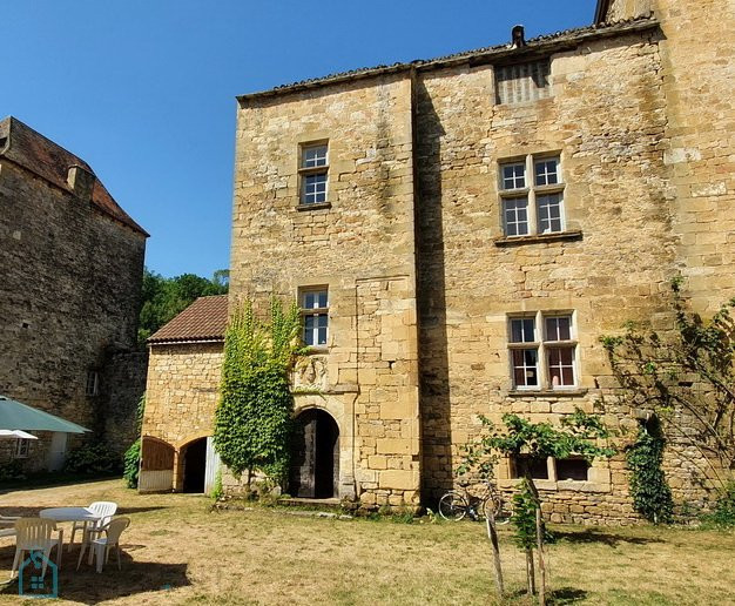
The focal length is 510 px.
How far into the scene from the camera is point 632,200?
32.4 ft

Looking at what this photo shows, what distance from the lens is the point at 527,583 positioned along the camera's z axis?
545 centimetres

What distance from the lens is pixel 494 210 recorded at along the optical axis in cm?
1060

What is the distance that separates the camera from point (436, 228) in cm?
1093

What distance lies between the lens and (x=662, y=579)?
6.04 metres

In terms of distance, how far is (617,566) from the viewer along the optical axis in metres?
6.55

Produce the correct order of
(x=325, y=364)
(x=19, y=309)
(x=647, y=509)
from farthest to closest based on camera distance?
(x=19, y=309)
(x=325, y=364)
(x=647, y=509)

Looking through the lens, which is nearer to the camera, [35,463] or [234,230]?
[234,230]

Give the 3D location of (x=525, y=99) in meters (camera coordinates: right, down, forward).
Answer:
(3.39, -4.38, 10.98)

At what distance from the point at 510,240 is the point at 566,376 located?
2872mm

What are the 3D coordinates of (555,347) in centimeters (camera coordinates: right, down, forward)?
(364, 85, 988)

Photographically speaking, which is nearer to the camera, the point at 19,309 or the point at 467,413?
the point at 467,413

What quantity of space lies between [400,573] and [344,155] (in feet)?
27.7

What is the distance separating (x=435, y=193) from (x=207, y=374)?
7.57m

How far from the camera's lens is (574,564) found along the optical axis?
6656mm

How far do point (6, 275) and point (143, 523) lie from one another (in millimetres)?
11333

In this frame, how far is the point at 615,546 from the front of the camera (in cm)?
754

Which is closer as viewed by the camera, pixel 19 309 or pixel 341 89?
pixel 341 89

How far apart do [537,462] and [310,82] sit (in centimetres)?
959

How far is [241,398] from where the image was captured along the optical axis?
1084 cm

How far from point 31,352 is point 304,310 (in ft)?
37.7

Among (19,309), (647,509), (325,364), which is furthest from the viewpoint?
(19,309)

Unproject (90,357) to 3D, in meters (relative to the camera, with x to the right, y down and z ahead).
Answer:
(-10.39, 2.05, 19.22)
